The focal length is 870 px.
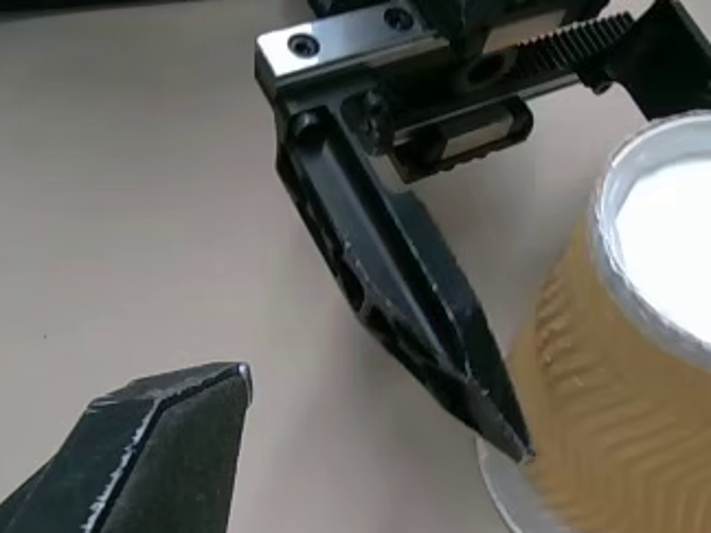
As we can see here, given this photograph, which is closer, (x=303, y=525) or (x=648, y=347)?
(x=648, y=347)

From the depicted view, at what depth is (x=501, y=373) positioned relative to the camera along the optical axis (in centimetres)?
15.0

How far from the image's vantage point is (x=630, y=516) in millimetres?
161

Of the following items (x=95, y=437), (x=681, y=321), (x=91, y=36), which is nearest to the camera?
(x=95, y=437)

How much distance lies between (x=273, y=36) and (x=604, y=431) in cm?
9.4

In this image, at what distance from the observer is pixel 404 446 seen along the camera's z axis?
203 millimetres

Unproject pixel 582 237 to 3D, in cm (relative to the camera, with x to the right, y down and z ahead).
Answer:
(4.0, -0.5, 14.9)

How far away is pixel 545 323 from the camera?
16.3 cm

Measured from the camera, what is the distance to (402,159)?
19.7cm

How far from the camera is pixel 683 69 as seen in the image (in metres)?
0.192

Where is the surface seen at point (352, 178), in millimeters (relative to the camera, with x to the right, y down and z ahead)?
(0, -16, 160)

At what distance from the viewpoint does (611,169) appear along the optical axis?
0.482ft

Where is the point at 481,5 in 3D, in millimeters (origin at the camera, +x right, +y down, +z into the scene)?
(24, -49, 166)

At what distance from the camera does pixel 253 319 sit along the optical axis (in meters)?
0.217

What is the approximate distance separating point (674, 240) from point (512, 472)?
0.071 meters

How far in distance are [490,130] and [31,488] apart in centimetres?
14.7

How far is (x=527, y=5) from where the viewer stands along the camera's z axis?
17.1cm

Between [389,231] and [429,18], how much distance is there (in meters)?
0.046

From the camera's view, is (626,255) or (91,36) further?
(91,36)

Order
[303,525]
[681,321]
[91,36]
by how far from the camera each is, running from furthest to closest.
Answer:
1. [91,36]
2. [303,525]
3. [681,321]

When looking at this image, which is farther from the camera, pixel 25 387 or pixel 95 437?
pixel 25 387

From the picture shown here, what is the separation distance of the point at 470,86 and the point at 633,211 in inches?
2.28

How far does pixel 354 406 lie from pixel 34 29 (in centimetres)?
15.5
